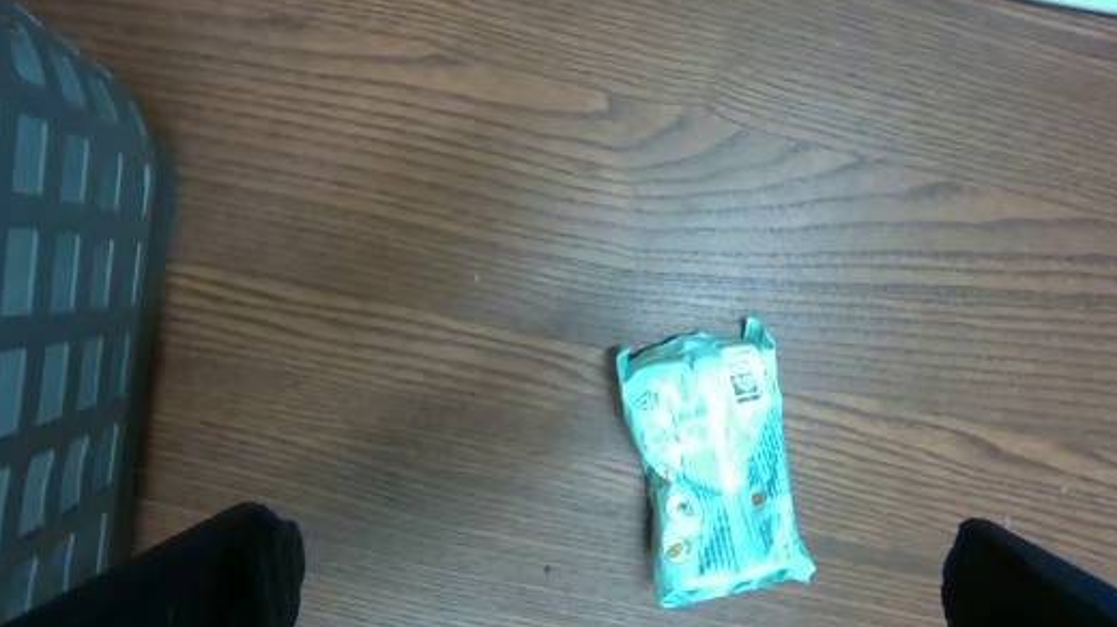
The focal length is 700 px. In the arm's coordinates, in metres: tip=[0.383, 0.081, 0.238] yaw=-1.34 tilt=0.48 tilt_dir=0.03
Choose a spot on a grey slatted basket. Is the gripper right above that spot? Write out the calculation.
Grey slatted basket: at (46, 162)
Going straight down, the gripper lands at: (560, 376)
Offset right in the image ≈ -0.162 m
Offset up in the image ≈ 0.076 m
Image right, in the arm's axes = (cos(yaw), sin(yaw)) = (cos(-1.34), sin(-1.34)) = (0.229, -0.973)
Image up, in the arm's axes = (-sin(yaw), cos(yaw)) = (0.973, 0.229)
Move = offset right × image right + offset up × image up = -0.162 × (0.229, -0.973) + 0.076 × (0.973, 0.229) = (0.037, 0.175) m
New position = tip + move = (0.383, 0.081) + (0.037, 0.175) = (0.420, 0.256) m
Distance to move = √(0.037² + 0.175²) = 0.179 m
Lined up (within 0.02 m)? 0.179 ≥ 0.02, so no
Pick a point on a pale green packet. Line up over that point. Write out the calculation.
Pale green packet: at (701, 381)
Going straight down, the gripper lands at: (560, 376)
Offset right in the image ≈ 0.064 m
Offset up in the image ≈ -0.001 m
Image right, in the arm's axes = (cos(yaw), sin(yaw)) = (cos(-1.34), sin(-1.34)) = (0.229, -0.973)
Image up, in the arm's axes = (-sin(yaw), cos(yaw)) = (0.973, 0.229)
Move = offset right × image right + offset up × image up = 0.064 × (0.229, -0.973) + (-0.001) × (0.973, 0.229) = (0.014, -0.063) m
New position = tip + move = (0.383, 0.081) + (0.014, -0.063) = (0.397, 0.018) m
Distance to move = √(0.014² + (-0.063)²) = 0.065 m
Lined up before the move (within 0.02 m)? 0.065 ≥ 0.02, so no
